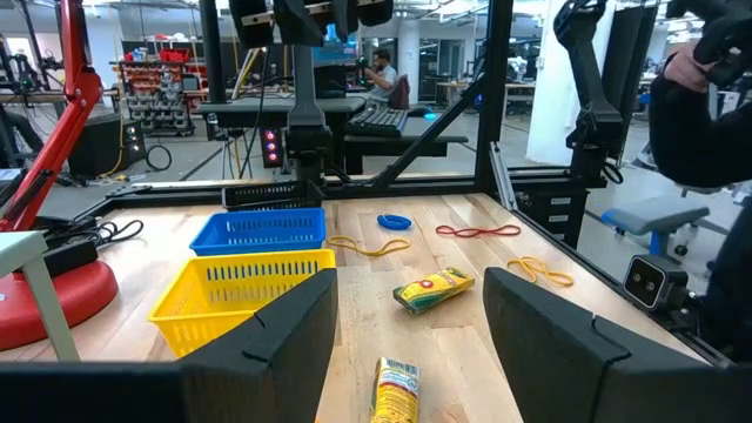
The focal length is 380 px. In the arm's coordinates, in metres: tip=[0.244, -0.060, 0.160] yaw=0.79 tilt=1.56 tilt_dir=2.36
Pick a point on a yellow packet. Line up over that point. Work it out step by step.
Yellow packet: pixel (397, 375)
Going straight down, the gripper lands: below the image
Gap right in the image ≈ 0.001 m
Gap up in the image ≈ 0.131 m
Image right, in the arm's axes = (cos(yaw), sin(yaw)) = (cos(0.79), sin(0.79)) = (0.704, 0.710)
Image up, in the arm's axes = (-sin(yaw), cos(yaw)) = (-0.710, 0.704)
Move = gap right × image right + gap up × image up = 0.001 × (0.704, 0.710) + 0.131 × (-0.710, 0.704) = (-0.092, 0.093) m
Target = tip + move = (0.244, -0.060) + (-0.092, 0.093) = (0.152, 0.033) m
Distance to move = √((-0.092)² + 0.093²) = 0.131 m
Lined up before moving (within 0.02 m)? 0.131 ≥ 0.02, so no
